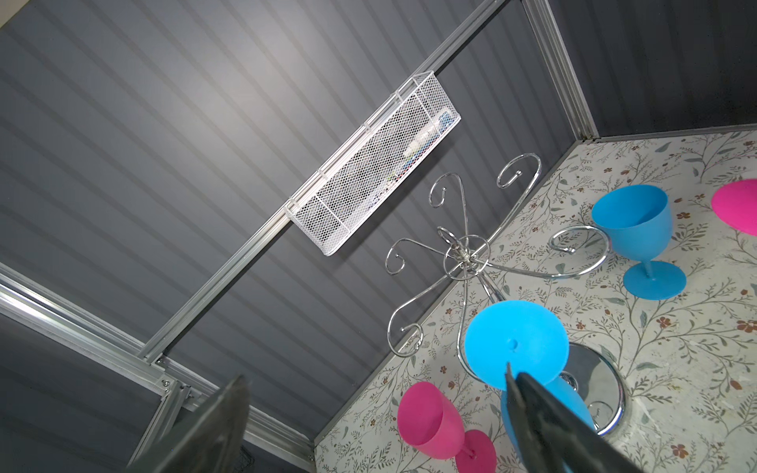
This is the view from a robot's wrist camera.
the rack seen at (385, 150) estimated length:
38.3 cm.
